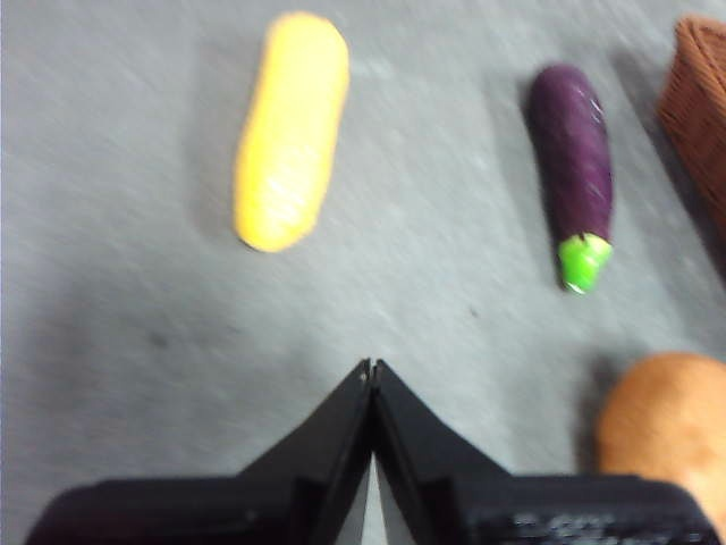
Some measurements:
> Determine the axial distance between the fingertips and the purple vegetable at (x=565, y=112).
22.3 centimetres.
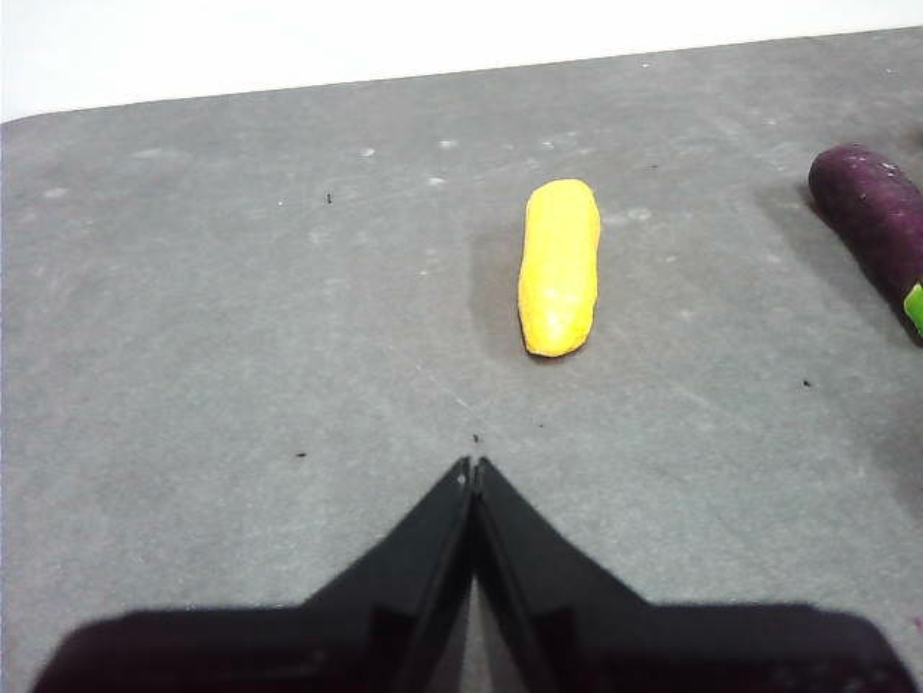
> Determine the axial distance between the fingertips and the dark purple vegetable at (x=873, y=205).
23.5 centimetres.
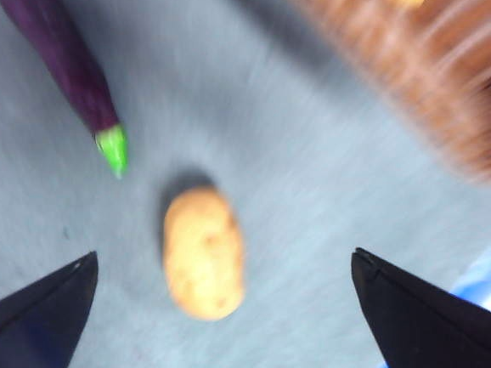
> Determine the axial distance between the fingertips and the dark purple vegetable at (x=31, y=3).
17.6 centimetres.
